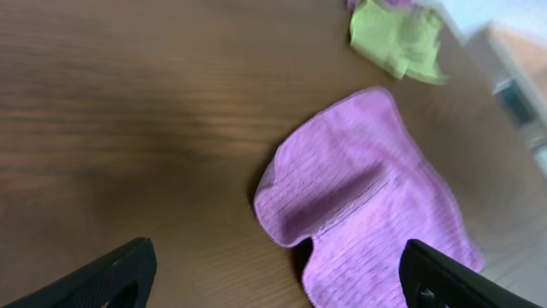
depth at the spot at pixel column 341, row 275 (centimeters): 27.6
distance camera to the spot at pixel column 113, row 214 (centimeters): 20.3
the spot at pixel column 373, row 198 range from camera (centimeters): 34.0
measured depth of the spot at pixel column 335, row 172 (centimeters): 33.2
